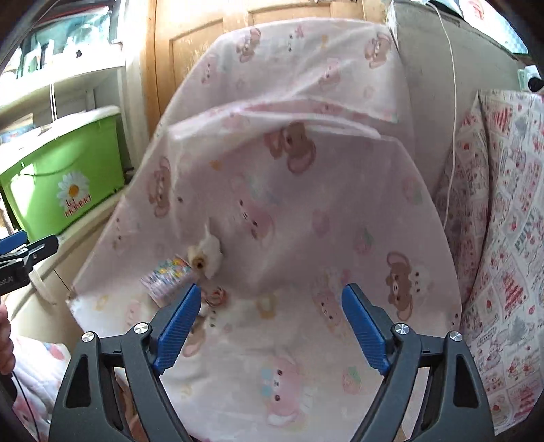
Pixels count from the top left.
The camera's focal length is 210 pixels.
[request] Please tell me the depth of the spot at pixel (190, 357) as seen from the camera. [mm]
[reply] About 184 mm.
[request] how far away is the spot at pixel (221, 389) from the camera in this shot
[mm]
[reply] About 157 mm.
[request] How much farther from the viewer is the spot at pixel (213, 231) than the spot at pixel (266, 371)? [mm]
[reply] About 105 mm.
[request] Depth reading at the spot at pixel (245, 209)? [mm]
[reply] About 240 mm.
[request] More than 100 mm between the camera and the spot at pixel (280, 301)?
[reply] Yes.
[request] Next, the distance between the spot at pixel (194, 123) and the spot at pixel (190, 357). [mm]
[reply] About 334 mm.
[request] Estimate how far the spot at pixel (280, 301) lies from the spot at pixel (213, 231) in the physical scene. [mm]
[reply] About 130 mm.
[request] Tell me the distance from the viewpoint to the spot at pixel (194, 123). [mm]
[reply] About 293 mm.
